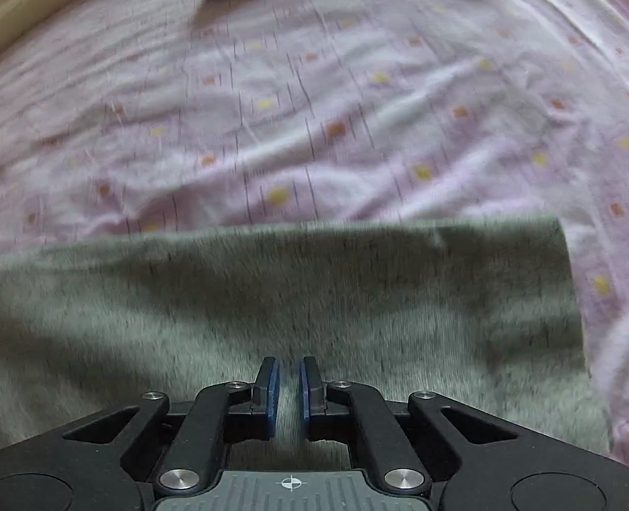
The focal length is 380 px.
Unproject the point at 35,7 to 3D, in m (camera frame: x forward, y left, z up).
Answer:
(0.455, 0.511, 0.489)

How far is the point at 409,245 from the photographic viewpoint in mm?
168

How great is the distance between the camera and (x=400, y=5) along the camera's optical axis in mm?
279

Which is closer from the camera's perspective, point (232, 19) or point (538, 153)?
point (538, 153)

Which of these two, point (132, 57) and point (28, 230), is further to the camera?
point (132, 57)

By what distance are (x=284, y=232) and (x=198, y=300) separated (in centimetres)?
5.3

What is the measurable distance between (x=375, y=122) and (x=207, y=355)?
0.164 m

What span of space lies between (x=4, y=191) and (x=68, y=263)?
163mm

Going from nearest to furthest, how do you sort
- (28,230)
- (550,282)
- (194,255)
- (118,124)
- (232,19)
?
(550,282) < (194,255) < (28,230) < (118,124) < (232,19)

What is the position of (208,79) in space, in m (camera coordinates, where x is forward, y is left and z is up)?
(0.264, 0.079, 0.138)

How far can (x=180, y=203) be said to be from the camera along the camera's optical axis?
0.691 feet

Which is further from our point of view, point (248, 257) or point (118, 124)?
point (118, 124)

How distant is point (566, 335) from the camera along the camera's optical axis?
0.143 m

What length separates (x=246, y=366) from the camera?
163mm

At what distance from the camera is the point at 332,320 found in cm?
16.6

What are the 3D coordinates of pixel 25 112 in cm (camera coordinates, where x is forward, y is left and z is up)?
(31.7, 32.3, 17.1)

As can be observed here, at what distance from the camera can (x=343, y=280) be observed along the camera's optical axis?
170 millimetres

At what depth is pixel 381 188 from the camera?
19.8 centimetres

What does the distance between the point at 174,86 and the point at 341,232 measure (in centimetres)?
19.9

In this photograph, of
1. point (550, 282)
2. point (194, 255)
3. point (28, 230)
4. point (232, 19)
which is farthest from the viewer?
point (232, 19)

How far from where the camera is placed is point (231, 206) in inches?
8.00

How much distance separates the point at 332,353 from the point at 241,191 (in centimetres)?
10.3

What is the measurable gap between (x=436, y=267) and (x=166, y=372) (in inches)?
5.32
